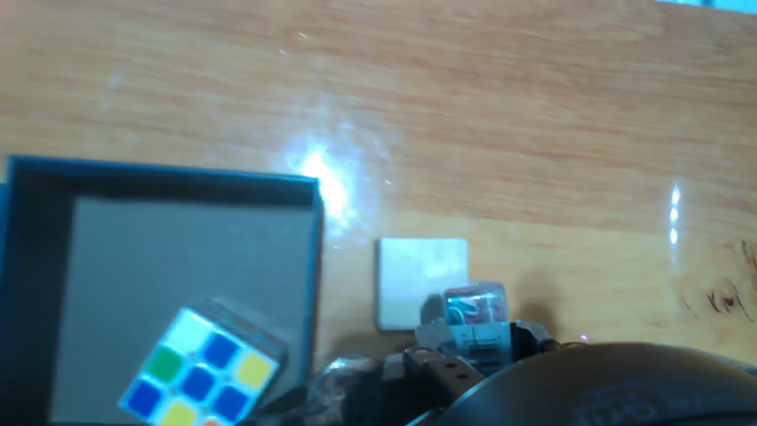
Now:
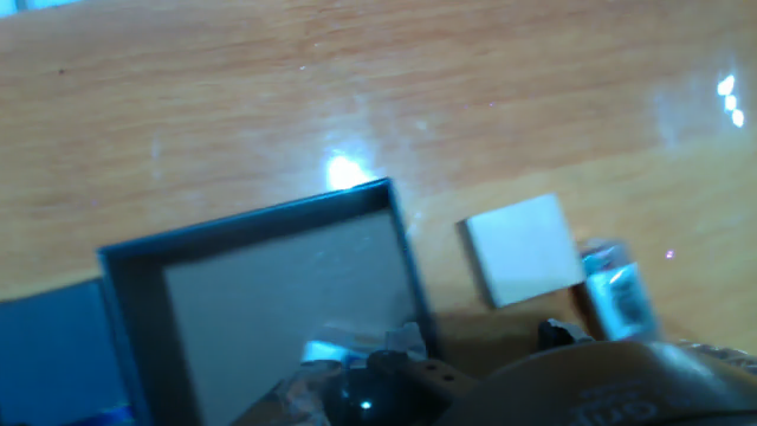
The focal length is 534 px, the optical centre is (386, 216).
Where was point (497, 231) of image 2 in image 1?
[404, 258]
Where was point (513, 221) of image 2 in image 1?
[422, 254]
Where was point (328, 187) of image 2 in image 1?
[262, 169]
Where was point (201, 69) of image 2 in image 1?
[182, 21]
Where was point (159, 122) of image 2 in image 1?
[124, 57]
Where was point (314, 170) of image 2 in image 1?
[257, 150]
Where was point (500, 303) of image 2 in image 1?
[384, 326]
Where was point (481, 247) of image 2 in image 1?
[385, 269]
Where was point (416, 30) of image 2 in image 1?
[397, 51]
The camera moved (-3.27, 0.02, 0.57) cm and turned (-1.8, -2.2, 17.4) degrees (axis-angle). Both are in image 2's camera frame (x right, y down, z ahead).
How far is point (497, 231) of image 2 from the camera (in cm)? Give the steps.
Match in image 1: (404, 258)
Lens distortion: small
Without the rotation = (404, 258) rotated by (1.8, 2.2, -17.4) degrees = (433, 231)
Disparity in x = 433 - 497 = -64 px
Pixels from centre = 433 - 386 = 47 px
Depth = (focal length · move right - pixels from centre · move ahead) / disparity = (534 · (-3.27) - 47 · 0.57) / (-64) = (-1746.18 - 26.79) / (-64) = -1772.97 / (-64) = 27.7 cm
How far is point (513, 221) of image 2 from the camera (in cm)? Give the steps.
Match in image 1: (422, 254)
Lens distortion: small
Without the rotation = (422, 254) rotated by (1.8, 2.2, -17.4) degrees = (450, 222)
Disparity in x = 450 - 513 = -63 px
Pixels from centre = 450 - 386 = 64 px
Depth = (focal length · move right - pixels from centre · move ahead) / disparity = (534 · (-3.27) - 64 · 0.57) / (-63) = (-1746.18 - 36.48) / (-63) = -1782.66 / (-63) = 28.3 cm
